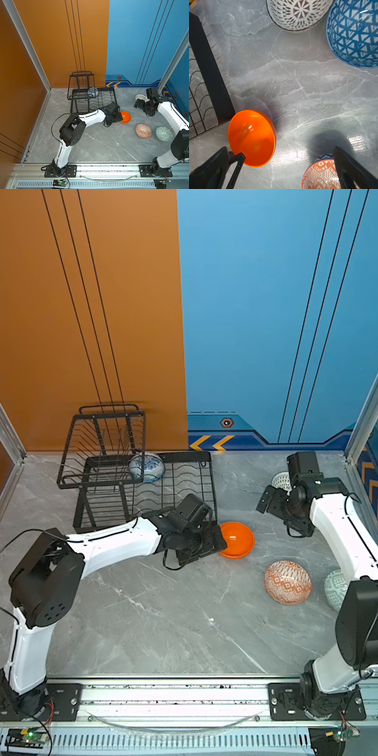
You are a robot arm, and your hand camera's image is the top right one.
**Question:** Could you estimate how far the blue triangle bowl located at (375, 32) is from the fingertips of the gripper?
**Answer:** 23.4 centimetres

